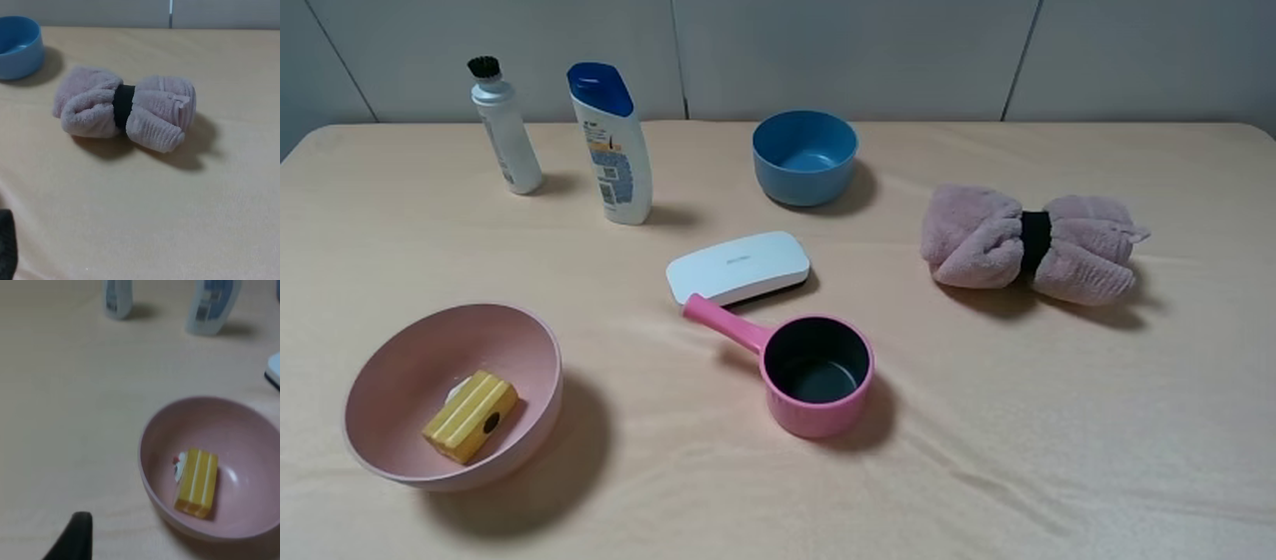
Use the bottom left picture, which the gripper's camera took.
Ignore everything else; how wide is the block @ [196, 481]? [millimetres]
About 40 mm.
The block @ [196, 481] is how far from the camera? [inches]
The camera is 14.7 in from the block @ [196, 481].
